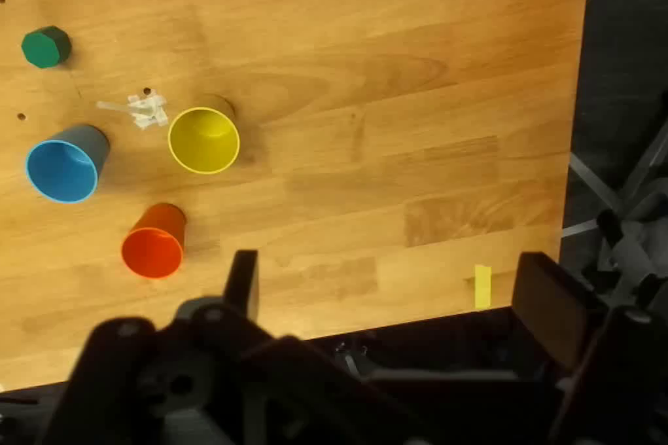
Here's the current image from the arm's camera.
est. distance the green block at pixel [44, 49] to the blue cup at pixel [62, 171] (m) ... 0.147
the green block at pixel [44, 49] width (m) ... 0.050
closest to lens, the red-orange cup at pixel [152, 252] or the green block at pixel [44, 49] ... green block
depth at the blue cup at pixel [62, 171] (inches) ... 23.2
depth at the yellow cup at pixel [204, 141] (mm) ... 593
